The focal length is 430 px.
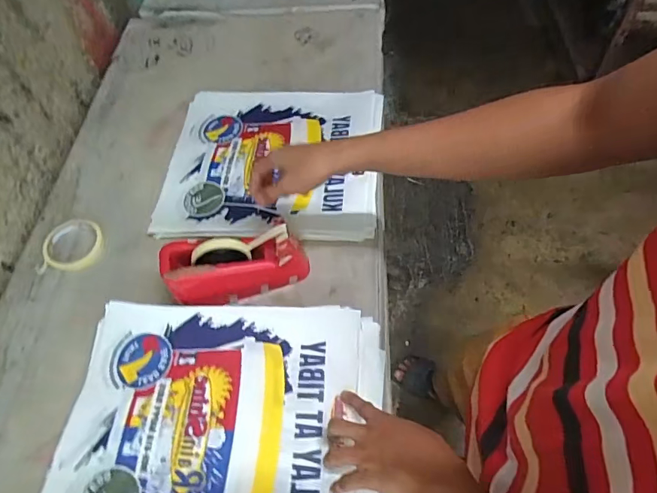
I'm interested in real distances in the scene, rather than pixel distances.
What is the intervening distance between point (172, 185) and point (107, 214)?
127 mm

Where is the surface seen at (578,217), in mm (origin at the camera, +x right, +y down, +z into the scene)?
(897, -104, 1550)

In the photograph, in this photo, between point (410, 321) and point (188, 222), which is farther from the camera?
point (410, 321)

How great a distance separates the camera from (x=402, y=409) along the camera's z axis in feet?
4.120

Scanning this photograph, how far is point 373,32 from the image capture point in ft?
3.397

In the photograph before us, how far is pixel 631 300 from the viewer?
1.034ft

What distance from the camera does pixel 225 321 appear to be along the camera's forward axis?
61.7 centimetres

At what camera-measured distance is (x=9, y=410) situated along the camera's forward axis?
0.611 m

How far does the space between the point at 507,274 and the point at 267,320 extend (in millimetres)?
1152

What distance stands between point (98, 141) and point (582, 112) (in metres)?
0.903

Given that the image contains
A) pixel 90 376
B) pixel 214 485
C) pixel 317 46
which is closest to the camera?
pixel 214 485

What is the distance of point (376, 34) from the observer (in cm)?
103.7

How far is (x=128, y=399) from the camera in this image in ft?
1.889

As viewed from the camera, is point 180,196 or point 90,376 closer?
point 90,376

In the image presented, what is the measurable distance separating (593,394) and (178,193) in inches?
27.87

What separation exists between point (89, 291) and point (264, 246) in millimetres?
317

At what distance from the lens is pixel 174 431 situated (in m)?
0.547

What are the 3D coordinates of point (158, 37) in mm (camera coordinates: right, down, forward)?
(-425, -523, 1078)

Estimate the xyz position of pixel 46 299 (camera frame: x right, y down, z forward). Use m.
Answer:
(-0.453, 0.085, 0.695)

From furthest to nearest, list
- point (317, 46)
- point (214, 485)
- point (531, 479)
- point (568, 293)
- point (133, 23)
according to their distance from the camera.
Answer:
point (568, 293), point (133, 23), point (317, 46), point (214, 485), point (531, 479)

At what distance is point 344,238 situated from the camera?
0.709 metres

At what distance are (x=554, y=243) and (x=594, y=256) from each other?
0.137 metres

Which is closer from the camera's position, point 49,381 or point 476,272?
point 49,381
